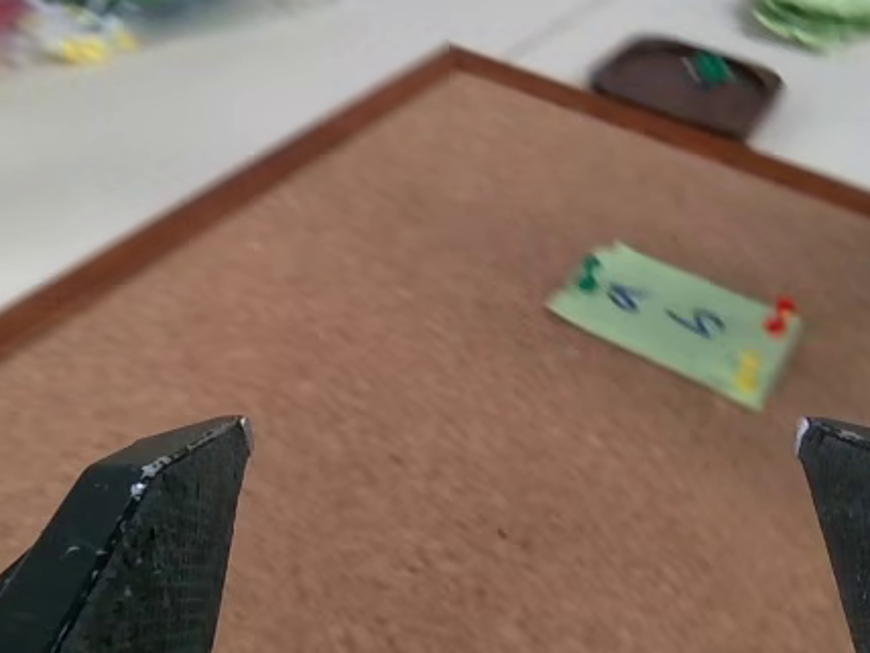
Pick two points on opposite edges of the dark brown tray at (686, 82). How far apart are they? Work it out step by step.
True size ~ 8.5 cm
Edges: (608, 56), (768, 110)
Size in pixels = sqrt((768 - 608)**2 + (110 - 56)**2) = 169 px
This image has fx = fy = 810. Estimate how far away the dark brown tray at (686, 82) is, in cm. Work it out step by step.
Depth = focal length * true size / size in pixels = 810 * 8.5 / 169 = 40.7 cm
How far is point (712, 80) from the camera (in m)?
0.399
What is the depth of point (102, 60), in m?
0.400
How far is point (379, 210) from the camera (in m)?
0.323
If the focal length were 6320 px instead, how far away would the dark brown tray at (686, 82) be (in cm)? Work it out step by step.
Depth = focal length * true size / size in pixels = 6320 * 8.5 / 169 = 317.9 cm
